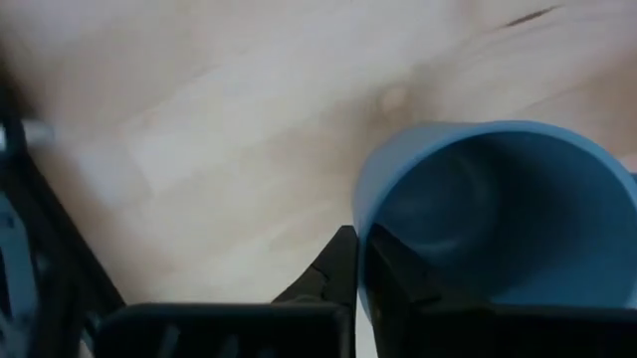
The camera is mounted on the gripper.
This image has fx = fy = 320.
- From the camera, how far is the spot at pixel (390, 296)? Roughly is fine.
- 6 centimeters.
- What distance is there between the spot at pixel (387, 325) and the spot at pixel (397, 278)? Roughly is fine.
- 1 centimeter.
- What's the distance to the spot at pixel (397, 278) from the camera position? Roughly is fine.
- 7 centimeters.
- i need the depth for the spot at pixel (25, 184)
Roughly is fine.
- 17 centimeters.
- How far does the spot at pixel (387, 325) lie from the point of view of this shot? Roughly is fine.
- 6 centimeters.
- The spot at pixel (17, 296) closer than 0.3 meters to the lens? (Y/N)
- Y.
